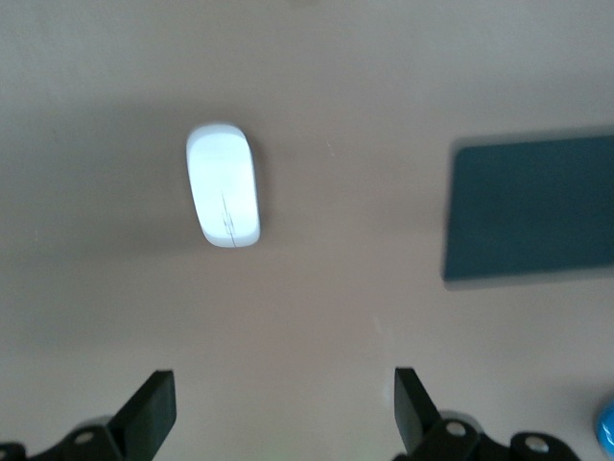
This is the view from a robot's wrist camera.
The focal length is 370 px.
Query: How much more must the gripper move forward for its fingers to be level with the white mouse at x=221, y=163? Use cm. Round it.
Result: 18 centimeters
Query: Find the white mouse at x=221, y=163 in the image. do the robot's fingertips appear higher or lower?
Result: lower
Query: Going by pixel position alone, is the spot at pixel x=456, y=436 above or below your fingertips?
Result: below
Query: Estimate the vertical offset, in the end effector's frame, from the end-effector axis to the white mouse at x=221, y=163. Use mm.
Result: 111 millimeters up
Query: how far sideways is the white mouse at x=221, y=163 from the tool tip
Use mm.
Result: 71 millimeters to the left
